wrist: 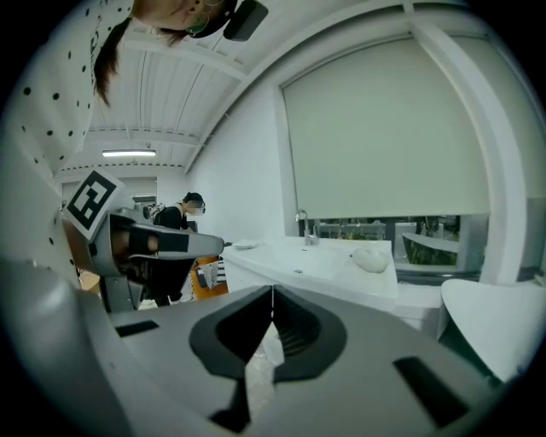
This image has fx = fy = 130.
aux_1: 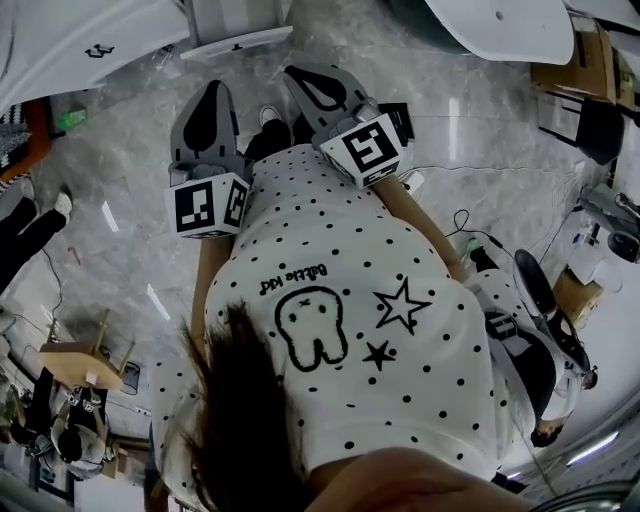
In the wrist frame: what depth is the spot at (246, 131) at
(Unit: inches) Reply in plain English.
I'd estimate 54.1 inches.
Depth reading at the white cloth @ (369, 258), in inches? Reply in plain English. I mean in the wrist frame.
Roughly 16.7 inches.
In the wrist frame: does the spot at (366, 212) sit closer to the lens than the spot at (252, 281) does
no
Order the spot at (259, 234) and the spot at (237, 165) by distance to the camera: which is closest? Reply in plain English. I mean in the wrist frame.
I'd say the spot at (259, 234).
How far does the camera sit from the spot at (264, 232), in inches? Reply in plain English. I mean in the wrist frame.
About 50.3 inches.
